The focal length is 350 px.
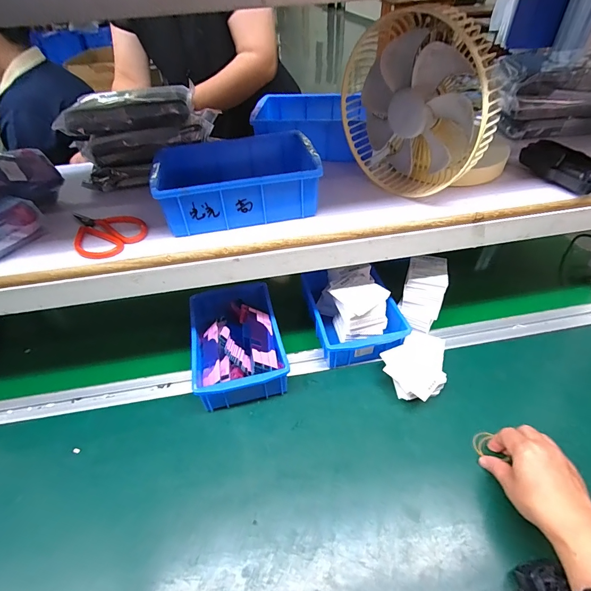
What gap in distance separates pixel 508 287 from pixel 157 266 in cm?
88.3

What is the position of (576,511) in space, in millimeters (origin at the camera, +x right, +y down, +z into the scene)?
(266, 204, 328)

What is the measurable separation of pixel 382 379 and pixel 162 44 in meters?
0.903

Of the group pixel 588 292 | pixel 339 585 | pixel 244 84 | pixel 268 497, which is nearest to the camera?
pixel 339 585

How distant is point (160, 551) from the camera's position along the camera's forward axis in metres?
0.389

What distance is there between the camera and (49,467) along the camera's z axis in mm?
454

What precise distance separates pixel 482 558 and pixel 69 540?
46.3 centimetres

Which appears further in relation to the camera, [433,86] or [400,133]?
[400,133]

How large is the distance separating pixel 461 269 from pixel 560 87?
555mm

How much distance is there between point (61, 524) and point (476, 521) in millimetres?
486

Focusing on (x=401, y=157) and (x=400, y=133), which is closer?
(x=400, y=133)

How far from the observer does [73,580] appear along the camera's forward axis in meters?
0.373

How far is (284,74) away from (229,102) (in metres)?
0.354

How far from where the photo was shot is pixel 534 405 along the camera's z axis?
0.505 m

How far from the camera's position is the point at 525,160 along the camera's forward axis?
482 millimetres

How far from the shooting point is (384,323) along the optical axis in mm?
511

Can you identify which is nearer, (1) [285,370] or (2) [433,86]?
(2) [433,86]

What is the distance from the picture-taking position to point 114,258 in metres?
0.402

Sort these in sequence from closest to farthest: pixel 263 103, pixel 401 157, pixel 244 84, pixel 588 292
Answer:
pixel 401 157 < pixel 263 103 < pixel 588 292 < pixel 244 84

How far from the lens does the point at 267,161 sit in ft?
1.613

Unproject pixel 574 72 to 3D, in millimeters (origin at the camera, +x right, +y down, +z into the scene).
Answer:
(404, -322, 501)

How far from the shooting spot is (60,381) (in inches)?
22.35

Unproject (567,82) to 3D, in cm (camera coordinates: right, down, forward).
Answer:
(39.9, -31.3, 50.8)
